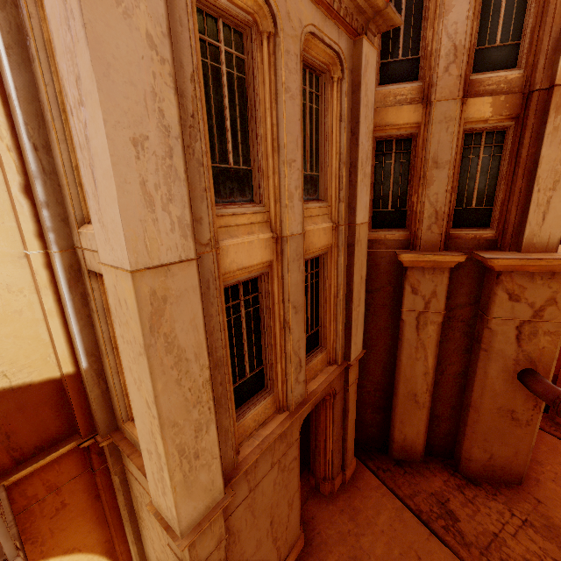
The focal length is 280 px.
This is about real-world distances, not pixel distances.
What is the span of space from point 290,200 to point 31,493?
7.42m

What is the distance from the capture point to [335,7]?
5152mm

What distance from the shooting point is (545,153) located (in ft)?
22.1

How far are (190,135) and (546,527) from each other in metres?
13.1

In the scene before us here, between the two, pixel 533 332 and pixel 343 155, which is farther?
pixel 533 332

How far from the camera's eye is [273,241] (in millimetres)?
5098

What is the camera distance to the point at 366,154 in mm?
6816

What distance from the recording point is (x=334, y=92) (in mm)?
5988

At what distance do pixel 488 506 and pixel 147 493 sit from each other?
32.1ft

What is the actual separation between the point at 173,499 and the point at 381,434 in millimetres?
8900

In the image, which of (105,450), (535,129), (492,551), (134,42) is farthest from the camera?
(492,551)

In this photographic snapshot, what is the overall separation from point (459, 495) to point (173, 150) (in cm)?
1212

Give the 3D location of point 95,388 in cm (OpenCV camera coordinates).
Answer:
(-360, 211, 547)

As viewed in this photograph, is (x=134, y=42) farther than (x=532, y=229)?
No

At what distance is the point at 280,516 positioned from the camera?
6520 mm

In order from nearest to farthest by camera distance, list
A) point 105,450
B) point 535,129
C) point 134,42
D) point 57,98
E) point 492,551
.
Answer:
point 134,42 < point 57,98 < point 105,450 < point 535,129 < point 492,551

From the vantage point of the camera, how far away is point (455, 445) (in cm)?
985

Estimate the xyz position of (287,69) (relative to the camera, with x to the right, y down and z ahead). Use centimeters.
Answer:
(12, -342, 455)

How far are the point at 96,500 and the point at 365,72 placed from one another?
37.0 ft

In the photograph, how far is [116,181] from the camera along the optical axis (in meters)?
2.64

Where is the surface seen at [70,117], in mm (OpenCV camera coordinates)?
(-2178, -1687, 2910)

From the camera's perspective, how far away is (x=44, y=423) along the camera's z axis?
540cm

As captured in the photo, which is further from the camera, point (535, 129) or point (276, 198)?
point (535, 129)
